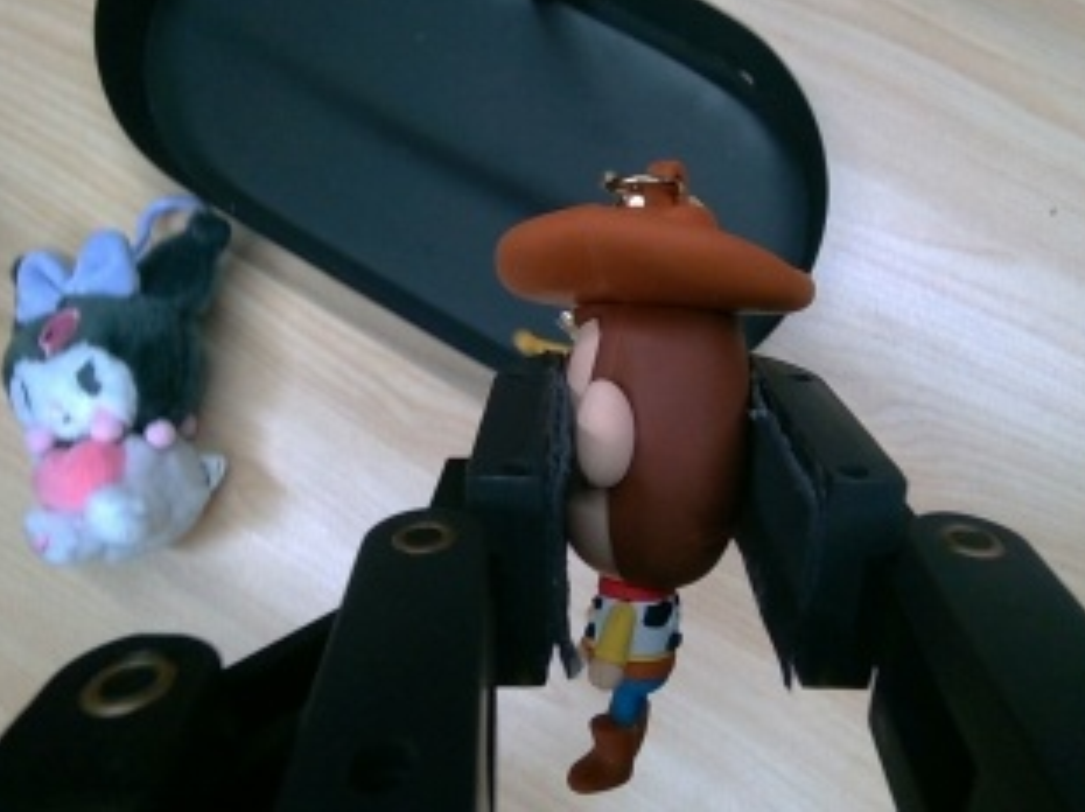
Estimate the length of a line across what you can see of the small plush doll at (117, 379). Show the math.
Real size ≈ 6.8 cm
Edge pixels: (4, 376), (200, 382)
Apparent size = √((200 − 4)² + (382 − 376)²) = 196 px
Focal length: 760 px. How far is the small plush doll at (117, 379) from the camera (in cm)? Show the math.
Distance = focal length × real size ÷ apparent size = 760 × 6.8 ÷ 196 = 26.4 cm
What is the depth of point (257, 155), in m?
0.31
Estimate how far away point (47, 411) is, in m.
0.26
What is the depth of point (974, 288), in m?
0.29
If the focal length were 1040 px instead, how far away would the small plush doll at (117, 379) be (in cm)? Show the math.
Distance = focal length × real size ÷ apparent size = 1040 × 6.8 ÷ 196 = 36.1 cm
